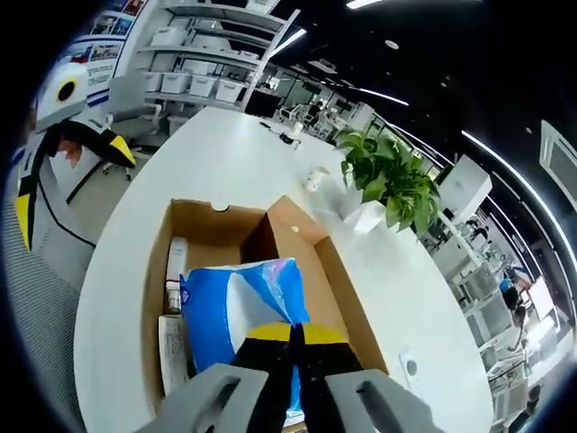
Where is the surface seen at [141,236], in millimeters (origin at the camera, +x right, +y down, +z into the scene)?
(-266, 7, 246)

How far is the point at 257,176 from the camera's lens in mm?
559

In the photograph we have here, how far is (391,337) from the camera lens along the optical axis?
0.33m

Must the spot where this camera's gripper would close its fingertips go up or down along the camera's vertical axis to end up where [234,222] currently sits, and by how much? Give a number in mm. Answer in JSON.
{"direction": "up", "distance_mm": 72}

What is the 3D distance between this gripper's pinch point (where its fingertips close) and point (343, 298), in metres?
0.21

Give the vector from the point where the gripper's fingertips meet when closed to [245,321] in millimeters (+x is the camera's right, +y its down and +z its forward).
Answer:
(-43, -1, -23)

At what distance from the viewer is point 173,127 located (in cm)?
161.2

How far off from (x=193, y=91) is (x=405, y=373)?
2.54 meters

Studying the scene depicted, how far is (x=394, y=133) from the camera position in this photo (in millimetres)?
5282

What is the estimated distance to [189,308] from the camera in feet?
0.36

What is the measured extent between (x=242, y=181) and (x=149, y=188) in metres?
0.26

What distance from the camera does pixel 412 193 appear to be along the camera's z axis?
0.44 meters

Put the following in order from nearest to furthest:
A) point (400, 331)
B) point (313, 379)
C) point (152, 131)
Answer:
point (313, 379) < point (400, 331) < point (152, 131)

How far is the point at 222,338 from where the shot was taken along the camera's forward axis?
94 mm

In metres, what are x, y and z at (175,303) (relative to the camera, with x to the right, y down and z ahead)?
(-0.154, 0.089, 0.193)

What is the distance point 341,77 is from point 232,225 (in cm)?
681.5

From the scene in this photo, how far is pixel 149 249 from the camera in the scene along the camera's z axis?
9.47 inches

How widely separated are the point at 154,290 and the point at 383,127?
23.376ft

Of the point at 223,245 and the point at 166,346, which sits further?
the point at 223,245

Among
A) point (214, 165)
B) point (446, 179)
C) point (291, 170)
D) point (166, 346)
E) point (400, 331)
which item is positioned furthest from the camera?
point (446, 179)

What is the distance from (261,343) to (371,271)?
1.489 ft

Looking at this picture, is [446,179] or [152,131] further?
[446,179]

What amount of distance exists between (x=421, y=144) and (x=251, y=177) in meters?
6.62

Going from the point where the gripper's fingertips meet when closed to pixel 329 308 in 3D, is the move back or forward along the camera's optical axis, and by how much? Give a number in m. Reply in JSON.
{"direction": "forward", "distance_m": 0.172}

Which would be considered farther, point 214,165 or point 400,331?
point 214,165

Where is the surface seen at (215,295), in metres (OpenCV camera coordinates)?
(-0.054, 0.041, 0.113)

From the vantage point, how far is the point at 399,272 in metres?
0.54
